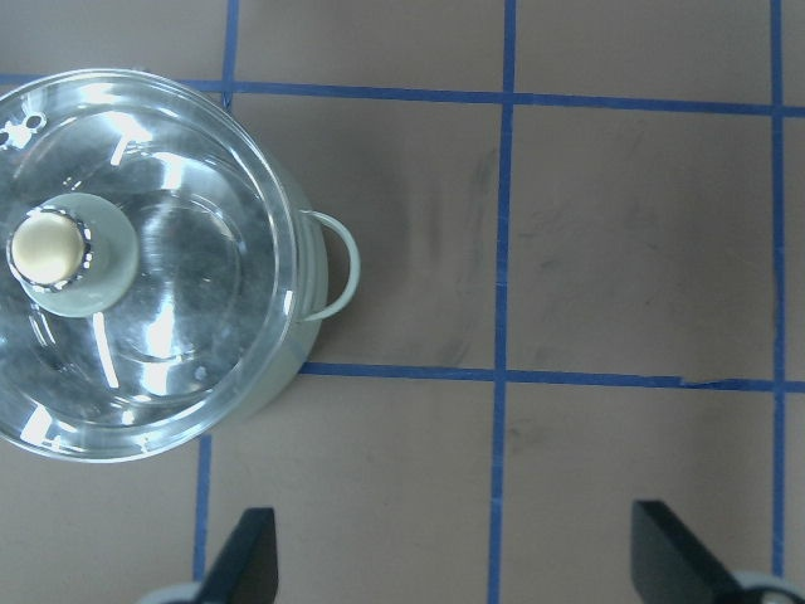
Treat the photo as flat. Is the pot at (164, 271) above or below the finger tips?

above

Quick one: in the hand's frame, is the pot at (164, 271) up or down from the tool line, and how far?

up 5.7 cm

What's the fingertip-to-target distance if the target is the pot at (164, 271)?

~31.9 cm

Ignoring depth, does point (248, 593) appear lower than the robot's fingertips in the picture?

yes

